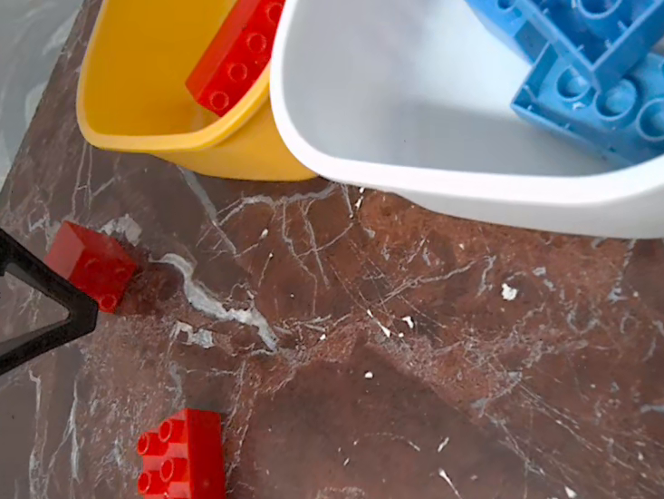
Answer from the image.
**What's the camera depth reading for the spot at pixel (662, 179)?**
About 0.118 meters.

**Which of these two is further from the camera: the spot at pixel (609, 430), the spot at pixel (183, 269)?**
The spot at pixel (183, 269).

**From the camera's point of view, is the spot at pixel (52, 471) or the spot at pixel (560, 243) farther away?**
The spot at pixel (52, 471).

